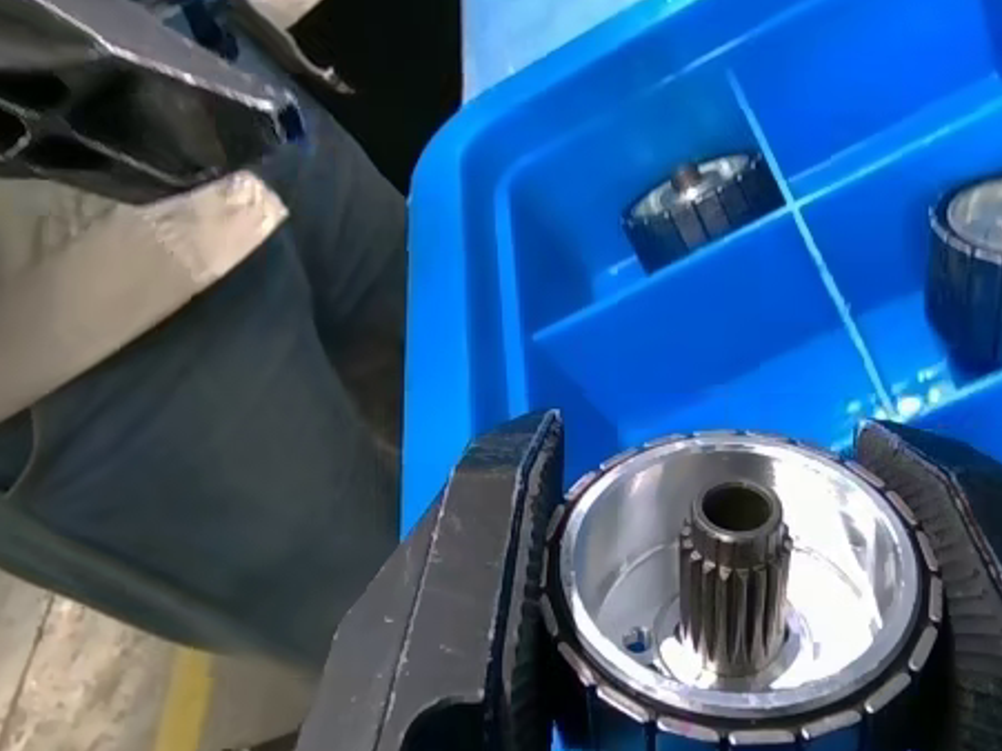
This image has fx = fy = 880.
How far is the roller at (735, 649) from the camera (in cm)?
7.0
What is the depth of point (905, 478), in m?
0.083
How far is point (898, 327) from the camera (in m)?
0.165
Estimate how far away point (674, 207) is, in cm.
18.2
